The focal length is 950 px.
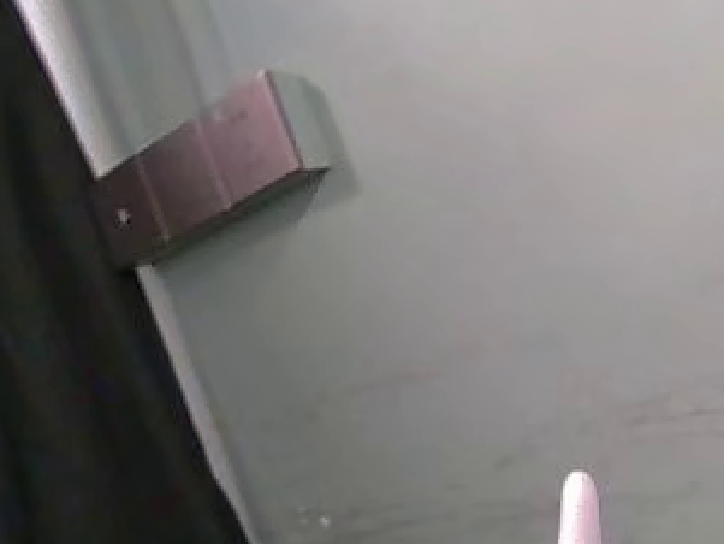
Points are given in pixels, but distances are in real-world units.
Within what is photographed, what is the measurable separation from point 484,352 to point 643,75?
255 mm

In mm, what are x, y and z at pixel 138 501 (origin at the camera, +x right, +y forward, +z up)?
(-211, 942, -222)

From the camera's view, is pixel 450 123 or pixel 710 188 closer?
pixel 710 188

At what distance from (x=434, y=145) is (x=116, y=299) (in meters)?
0.378

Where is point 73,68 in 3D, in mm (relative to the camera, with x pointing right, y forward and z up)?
(-275, 991, 196)

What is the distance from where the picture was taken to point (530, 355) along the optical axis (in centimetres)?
74.4

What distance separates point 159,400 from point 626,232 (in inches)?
19.83

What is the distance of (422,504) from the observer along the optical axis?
0.836 metres

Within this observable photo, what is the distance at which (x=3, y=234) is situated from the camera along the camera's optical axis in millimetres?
960

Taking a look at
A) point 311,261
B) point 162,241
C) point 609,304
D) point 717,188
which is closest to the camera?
point 717,188

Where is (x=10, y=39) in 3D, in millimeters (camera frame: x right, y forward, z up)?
(-332, 991, 222)

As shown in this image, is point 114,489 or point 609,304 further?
point 114,489

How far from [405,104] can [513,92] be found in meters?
0.101

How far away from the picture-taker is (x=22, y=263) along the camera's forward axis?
0.959m

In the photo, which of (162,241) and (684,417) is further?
(162,241)

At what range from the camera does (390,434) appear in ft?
2.773

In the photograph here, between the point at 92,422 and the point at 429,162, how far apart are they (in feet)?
1.386

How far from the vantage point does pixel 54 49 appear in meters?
0.995

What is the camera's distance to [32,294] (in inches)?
37.64

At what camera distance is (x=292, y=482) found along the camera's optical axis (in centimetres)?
93.3

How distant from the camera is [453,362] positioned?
0.792 metres

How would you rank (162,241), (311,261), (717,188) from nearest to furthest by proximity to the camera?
(717,188), (311,261), (162,241)

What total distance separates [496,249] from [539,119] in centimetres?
10.8
